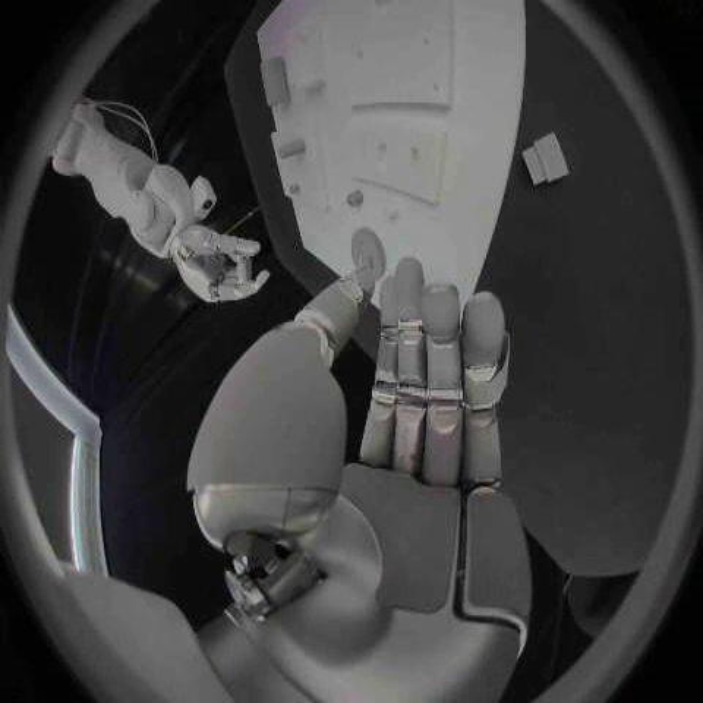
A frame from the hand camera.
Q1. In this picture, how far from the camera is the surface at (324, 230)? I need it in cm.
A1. 32.0 cm

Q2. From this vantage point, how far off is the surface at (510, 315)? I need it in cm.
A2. 15.0 cm

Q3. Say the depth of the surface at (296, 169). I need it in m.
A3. 0.262 m

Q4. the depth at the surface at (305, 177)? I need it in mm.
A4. 260 mm

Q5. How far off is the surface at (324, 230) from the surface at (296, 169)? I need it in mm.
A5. 97 mm

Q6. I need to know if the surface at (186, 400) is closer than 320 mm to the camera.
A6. no

